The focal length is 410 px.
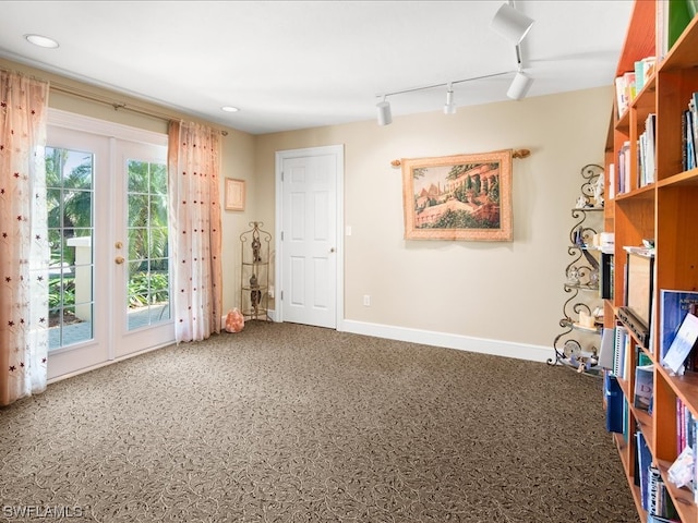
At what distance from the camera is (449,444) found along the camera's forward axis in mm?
2275

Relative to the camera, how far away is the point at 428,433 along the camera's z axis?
2.40 metres

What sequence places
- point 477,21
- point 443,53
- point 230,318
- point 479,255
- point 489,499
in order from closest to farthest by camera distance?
point 489,499 < point 477,21 < point 443,53 < point 479,255 < point 230,318

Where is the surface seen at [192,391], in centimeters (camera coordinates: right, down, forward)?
(-115, 96, 299)

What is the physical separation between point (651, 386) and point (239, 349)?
10.9 ft

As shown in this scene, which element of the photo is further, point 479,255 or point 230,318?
point 230,318

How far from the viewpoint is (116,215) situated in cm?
363

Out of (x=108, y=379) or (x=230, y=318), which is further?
(x=230, y=318)

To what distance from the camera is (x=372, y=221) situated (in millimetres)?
4559

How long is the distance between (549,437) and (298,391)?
5.44 ft

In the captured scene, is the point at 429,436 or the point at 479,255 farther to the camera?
the point at 479,255

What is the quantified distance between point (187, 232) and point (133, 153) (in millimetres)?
874

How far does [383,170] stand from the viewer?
14.6ft

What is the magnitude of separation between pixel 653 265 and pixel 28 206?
3654 mm

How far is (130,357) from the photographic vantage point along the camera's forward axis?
376 centimetres

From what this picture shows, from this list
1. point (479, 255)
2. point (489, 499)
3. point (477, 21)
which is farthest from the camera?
point (479, 255)

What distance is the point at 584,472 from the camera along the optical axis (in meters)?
2.01

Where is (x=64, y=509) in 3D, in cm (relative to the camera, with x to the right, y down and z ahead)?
(-121, 106, 173)

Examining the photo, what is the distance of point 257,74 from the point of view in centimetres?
318

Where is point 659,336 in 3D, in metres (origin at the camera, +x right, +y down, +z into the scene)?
(1.01, 0.24, 1.33)

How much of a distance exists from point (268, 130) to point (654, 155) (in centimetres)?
437

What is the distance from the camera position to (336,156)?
4.73 metres

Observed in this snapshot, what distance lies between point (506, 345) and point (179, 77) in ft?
12.2
